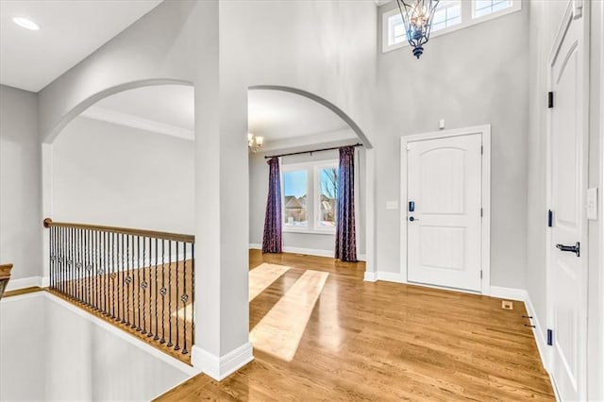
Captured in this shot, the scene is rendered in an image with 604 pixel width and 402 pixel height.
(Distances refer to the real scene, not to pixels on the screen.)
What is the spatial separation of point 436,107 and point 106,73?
155 inches

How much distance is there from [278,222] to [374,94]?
382cm

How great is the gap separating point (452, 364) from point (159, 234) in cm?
246

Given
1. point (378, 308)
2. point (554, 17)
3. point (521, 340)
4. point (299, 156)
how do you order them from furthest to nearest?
point (299, 156)
point (378, 308)
point (521, 340)
point (554, 17)

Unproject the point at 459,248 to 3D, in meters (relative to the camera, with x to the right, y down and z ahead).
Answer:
(2.02, 0.61, 3.78)

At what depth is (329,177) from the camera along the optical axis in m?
6.64

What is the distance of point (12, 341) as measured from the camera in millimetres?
3904

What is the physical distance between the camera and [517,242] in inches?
136

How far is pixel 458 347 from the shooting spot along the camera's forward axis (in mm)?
2336

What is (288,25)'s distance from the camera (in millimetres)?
2635

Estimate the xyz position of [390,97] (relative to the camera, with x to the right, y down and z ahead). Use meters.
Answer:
(1.28, -1.50, 4.26)

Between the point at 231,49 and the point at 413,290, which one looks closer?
the point at 231,49

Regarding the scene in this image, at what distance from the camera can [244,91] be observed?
7.16 ft

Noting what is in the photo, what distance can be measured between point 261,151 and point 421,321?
5.69 metres

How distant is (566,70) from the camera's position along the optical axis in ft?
5.42

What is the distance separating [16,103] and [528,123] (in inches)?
260

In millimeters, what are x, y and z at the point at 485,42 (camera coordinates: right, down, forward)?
(2262, -1948, 3625)

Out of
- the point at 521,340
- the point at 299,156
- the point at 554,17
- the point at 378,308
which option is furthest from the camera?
the point at 299,156

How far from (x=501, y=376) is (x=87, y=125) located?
613 centimetres

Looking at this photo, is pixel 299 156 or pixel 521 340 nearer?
pixel 521 340

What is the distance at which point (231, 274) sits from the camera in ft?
6.82

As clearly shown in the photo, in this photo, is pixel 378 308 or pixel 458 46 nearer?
pixel 378 308

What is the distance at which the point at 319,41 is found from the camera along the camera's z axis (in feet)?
9.94
